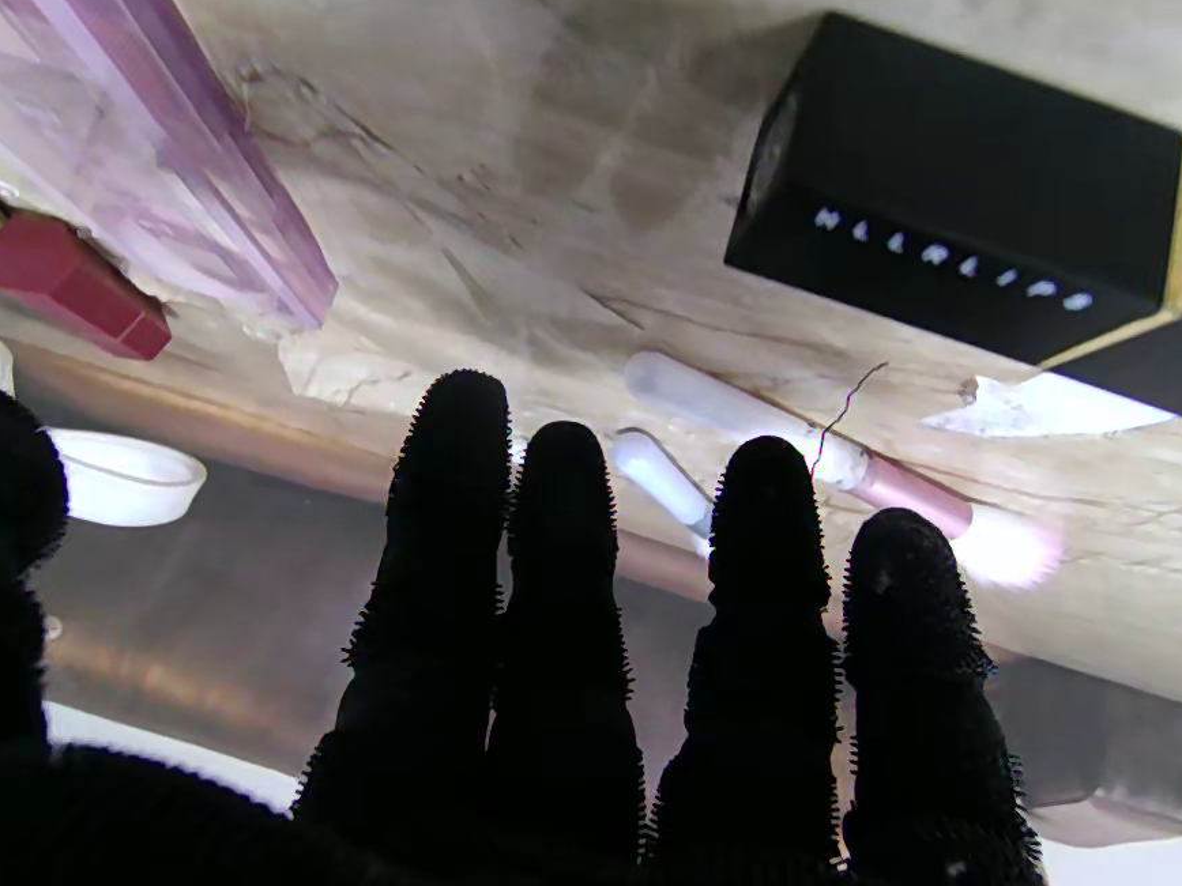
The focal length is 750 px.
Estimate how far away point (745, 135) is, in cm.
8.7
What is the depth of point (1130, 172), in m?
0.067
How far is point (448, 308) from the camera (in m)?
0.177
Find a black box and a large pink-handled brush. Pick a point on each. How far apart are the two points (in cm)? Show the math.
Black box: pixel (970, 203), depth ≈ 6.5 cm
Large pink-handled brush: pixel (1005, 543), depth ≈ 19.9 cm
Offset in the image plane ≈ 9.8 cm
Depth offset = 19.9 − 6.5 = 13.4 cm
Distance = √(offset in the image plane² + depth offset²) = √(9.8² + 13.4²) = 16.6 cm
